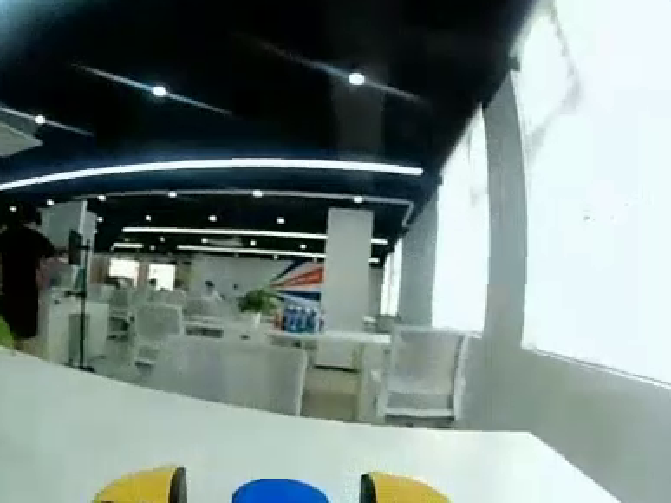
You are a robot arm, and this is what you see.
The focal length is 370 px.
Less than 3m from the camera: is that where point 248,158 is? no
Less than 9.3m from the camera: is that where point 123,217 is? yes
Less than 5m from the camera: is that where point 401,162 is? yes
